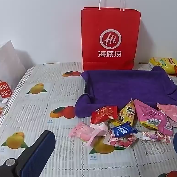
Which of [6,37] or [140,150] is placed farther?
[6,37]

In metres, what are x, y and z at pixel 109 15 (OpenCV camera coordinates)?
(0.068, -0.269, 0.466)

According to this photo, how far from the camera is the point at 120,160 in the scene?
0.284 meters

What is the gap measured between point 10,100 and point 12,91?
0.170 m

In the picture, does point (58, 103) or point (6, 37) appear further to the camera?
point (6, 37)

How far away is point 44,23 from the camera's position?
0.596 meters

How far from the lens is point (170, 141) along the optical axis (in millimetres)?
306

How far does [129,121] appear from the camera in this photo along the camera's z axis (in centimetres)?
35.2

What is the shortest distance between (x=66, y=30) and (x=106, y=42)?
0.709 ft

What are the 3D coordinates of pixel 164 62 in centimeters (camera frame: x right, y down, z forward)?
(35.1, -12.4, 58.7)

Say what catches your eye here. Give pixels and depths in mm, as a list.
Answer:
- yellow chip bag [163,64]: 578 mm
- white shopping bag [2,69]: 557 mm
- fruit-print tablecloth [112,171]: 263 mm
- red paper bag [110,37]: 519 mm
- purple cloth-lined tray [131,88]: 507 mm

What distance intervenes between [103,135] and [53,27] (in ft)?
1.725

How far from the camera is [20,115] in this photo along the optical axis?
0.417m

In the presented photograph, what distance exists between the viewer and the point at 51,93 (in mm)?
505

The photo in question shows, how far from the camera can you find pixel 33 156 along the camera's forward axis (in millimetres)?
77

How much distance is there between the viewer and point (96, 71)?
555mm

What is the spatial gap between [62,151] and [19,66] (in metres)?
0.497

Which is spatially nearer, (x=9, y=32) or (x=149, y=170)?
(x=149, y=170)
